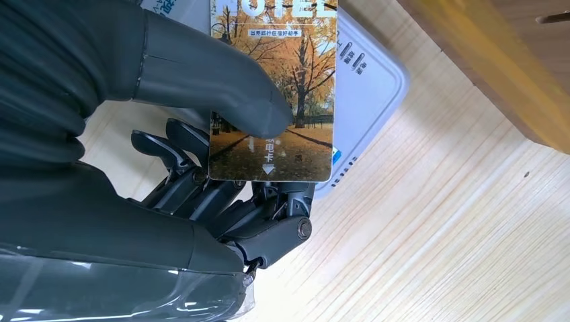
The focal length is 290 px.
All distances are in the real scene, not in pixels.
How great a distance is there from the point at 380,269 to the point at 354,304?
35 millimetres

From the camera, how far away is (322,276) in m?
0.211

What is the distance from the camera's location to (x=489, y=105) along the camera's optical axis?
7.34 inches

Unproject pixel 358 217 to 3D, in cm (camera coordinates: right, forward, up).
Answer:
(5.1, 20.0, -3.7)

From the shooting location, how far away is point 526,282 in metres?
0.224

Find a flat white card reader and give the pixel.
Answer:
(377, 88)

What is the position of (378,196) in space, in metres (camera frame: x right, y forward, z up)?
(0.064, 0.197, -0.022)

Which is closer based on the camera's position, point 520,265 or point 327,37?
point 327,37

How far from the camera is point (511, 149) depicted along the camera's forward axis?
0.635 ft

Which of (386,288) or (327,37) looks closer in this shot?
(327,37)

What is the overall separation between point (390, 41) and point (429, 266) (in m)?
0.163

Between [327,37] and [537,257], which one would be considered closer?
[327,37]

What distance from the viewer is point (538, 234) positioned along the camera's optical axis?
21.1 centimetres

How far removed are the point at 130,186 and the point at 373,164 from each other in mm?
165

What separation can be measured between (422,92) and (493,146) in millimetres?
64

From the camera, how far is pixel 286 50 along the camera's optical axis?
0.127 metres

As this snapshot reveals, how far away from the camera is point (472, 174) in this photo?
7.77 inches

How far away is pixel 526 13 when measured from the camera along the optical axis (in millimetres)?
103
